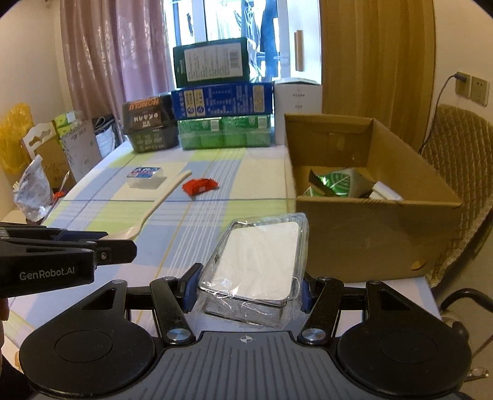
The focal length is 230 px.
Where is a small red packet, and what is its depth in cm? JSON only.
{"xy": [196, 186], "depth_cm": 44.7}
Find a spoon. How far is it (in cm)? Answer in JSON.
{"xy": [132, 232], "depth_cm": 18.8}
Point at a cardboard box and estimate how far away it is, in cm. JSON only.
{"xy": [245, 98], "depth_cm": 54.2}
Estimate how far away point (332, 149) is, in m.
0.48
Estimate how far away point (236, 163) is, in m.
0.56
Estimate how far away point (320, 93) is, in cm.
52.6
